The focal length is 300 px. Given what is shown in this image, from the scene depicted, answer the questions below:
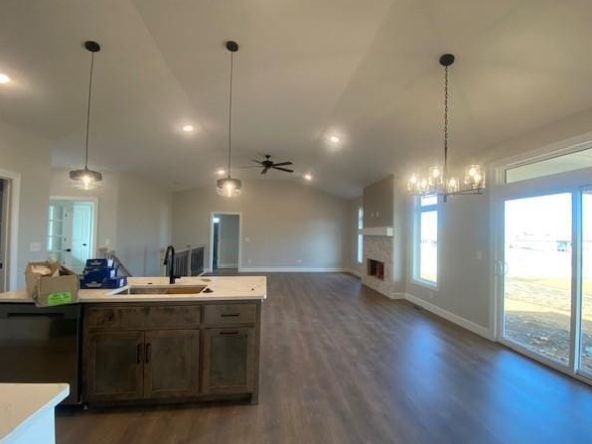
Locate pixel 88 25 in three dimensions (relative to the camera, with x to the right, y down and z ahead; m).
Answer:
(-1.83, -1.74, 2.73)

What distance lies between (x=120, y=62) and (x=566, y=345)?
563cm

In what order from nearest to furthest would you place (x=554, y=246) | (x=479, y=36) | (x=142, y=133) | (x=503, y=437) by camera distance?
(x=503, y=437), (x=479, y=36), (x=554, y=246), (x=142, y=133)

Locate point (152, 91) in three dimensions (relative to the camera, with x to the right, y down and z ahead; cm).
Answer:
(-187, -170, 400)

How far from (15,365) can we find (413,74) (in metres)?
4.31

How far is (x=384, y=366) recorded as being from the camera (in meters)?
3.14

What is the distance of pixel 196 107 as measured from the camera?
15.1 feet

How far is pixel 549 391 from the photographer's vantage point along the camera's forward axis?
8.61ft

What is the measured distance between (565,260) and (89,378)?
4.55m

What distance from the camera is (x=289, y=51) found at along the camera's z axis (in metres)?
3.10

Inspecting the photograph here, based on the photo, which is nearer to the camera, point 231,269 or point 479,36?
point 479,36

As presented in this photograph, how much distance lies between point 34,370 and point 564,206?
500 cm

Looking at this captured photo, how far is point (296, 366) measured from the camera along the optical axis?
313 centimetres

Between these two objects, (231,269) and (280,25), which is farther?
(231,269)

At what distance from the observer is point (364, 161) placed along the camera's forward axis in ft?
20.5

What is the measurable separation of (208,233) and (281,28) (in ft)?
26.9

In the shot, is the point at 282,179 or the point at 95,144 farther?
the point at 282,179

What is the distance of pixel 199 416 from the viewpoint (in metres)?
2.26

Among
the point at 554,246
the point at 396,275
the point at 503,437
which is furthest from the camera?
the point at 396,275

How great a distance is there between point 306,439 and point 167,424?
101cm

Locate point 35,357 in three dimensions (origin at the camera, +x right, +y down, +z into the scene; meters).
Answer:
(-1.91, 0.99, 2.22)

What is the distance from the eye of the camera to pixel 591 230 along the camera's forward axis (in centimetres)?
287

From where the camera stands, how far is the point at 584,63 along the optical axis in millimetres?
2345
